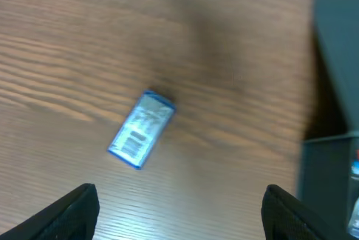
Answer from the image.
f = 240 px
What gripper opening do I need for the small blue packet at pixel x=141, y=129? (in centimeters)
3.9
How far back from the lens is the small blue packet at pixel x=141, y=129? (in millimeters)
249
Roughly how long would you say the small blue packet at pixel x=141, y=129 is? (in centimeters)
7.9
